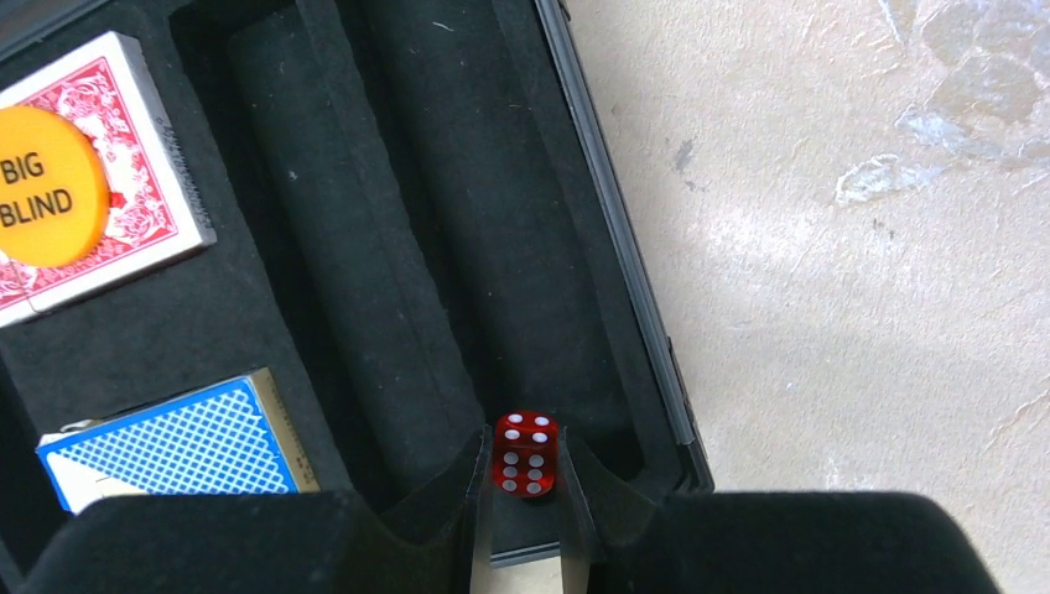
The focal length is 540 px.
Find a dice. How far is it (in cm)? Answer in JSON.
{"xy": [526, 430], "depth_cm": 13.6}
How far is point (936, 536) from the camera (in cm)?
3.2
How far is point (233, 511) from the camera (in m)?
0.033
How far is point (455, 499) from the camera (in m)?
0.087
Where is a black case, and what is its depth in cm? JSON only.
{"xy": [421, 272], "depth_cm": 15.7}
